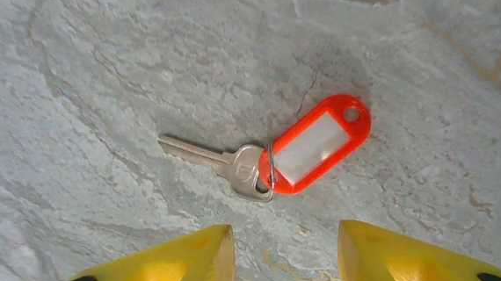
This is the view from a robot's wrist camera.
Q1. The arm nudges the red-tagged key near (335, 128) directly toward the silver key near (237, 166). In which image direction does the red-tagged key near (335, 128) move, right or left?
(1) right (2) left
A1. 2

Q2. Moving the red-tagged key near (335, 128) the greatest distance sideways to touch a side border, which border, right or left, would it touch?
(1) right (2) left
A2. 2

